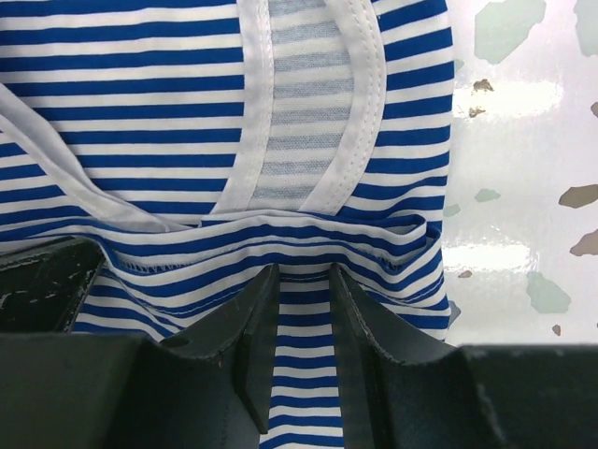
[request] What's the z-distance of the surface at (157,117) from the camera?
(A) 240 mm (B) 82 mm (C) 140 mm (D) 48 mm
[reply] (C) 140 mm
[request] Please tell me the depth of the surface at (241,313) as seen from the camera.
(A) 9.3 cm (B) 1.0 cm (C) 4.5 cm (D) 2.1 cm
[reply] (A) 9.3 cm
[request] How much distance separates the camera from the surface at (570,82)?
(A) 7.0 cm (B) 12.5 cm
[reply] (B) 12.5 cm
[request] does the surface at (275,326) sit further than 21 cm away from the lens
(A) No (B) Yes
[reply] (A) No
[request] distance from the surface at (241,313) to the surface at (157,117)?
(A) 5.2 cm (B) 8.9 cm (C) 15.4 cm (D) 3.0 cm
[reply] (B) 8.9 cm
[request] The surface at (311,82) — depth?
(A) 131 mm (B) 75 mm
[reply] (A) 131 mm
